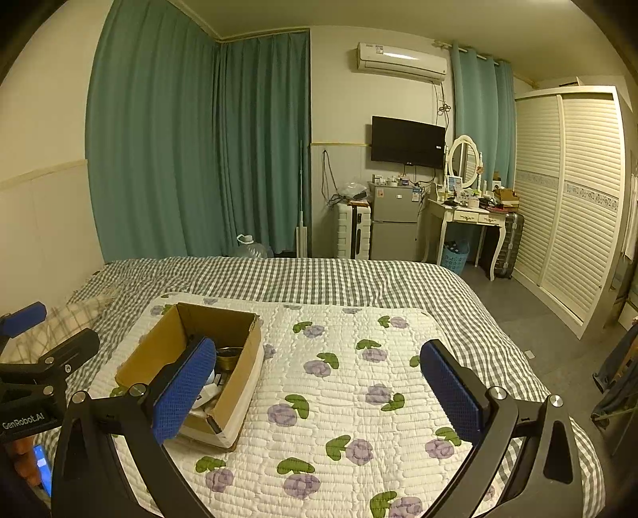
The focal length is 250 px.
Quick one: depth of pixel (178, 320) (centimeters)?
43.0 cm
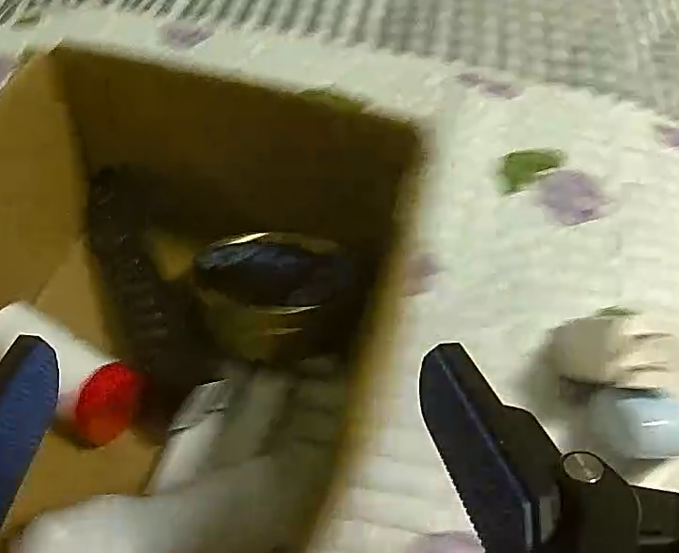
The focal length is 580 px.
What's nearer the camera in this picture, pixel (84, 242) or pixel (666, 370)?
pixel (666, 370)
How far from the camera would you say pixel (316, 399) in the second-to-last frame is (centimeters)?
36.1 cm
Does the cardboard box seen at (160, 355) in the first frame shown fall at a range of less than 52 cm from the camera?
yes
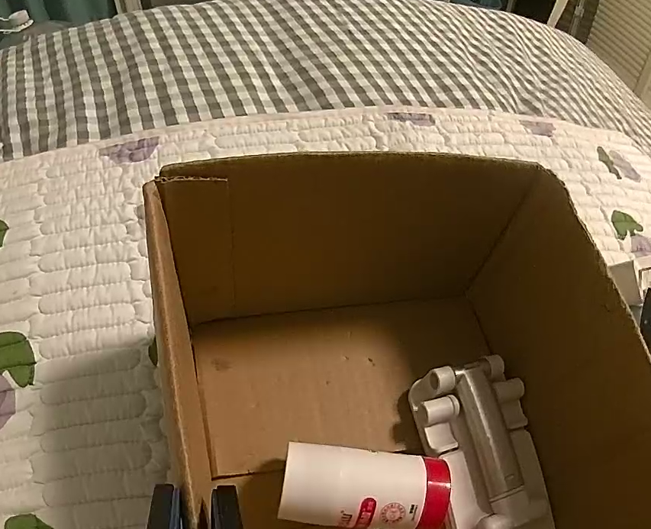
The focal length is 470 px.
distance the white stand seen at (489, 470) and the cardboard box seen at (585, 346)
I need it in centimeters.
7.6 cm
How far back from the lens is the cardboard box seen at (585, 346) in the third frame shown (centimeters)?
19.4 cm
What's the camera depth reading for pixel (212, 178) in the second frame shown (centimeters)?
26.4 cm
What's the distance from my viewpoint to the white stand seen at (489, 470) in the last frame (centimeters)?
20.7 cm
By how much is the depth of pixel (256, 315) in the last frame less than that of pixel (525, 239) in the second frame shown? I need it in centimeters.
5.4 cm
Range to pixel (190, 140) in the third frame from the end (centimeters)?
154.9 cm
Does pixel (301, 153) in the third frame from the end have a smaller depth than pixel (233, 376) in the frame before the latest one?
no
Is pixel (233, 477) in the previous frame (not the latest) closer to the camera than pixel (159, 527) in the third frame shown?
no
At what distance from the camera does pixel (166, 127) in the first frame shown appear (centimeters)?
121.5 cm
